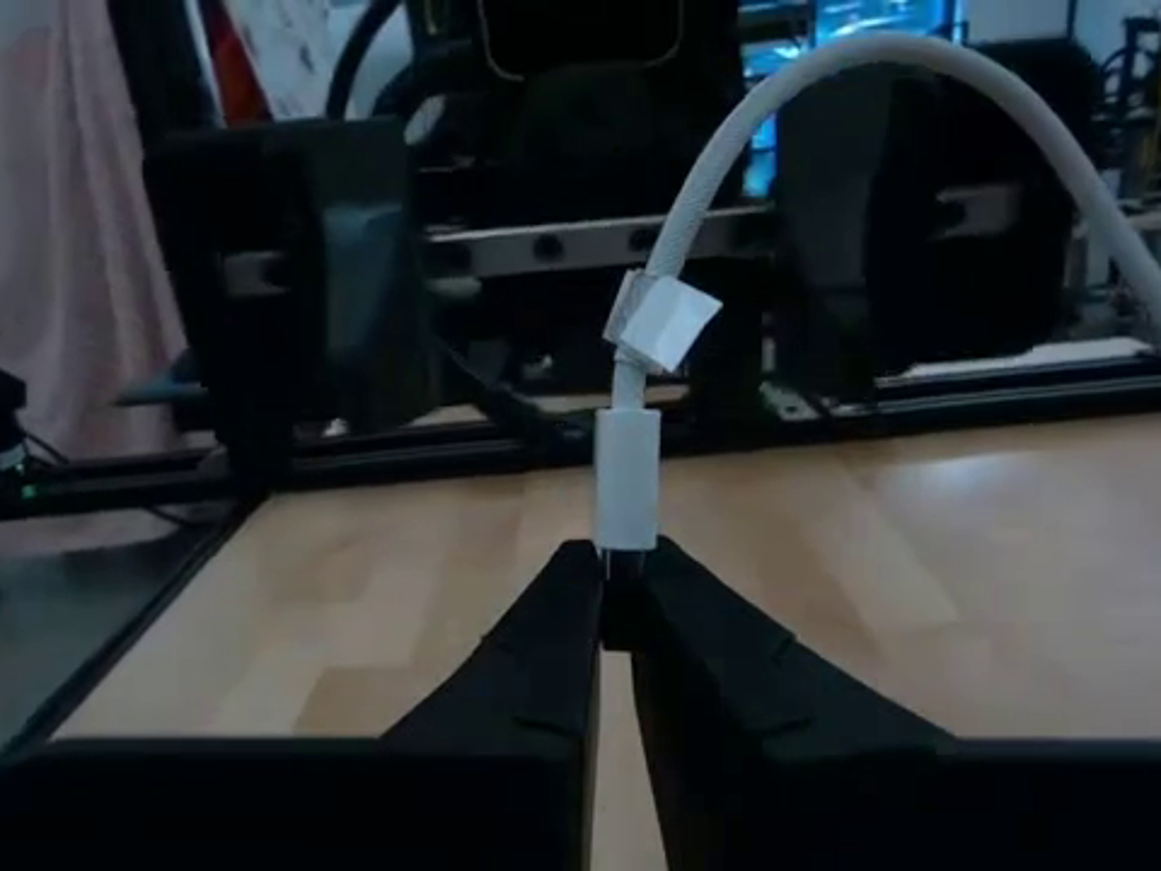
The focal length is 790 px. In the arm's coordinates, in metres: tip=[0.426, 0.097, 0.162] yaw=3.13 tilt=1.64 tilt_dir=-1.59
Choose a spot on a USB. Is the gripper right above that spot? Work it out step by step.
USB: at (630, 460)
Where the gripper would land: (609, 570)
Gap right in the image ≈ 0.004 m
Gap up in the image ≈ -0.004 m
Image right, in the arm's axes = (cos(yaw), sin(yaw)) = (cos(3.13), sin(3.13)) = (-1.000, 0.012)
Image up, in the arm's axes = (-sin(yaw), cos(yaw)) = (-0.012, -1.000)
Move = gap right × image right + gap up × image up = 0.004 × (-1.000, 0.012) + (-0.004) × (-0.012, -1.000) = (-0.004, 0.004) m
Goal = tip + move = (0.426, 0.097) + (-0.004, 0.004) = (0.422, 0.101) m
Length of the move = √((-0.004)² + 0.004²) = 0.006 m
Lined up (within 0.02 m)? 0.006 < 0.02, so yes
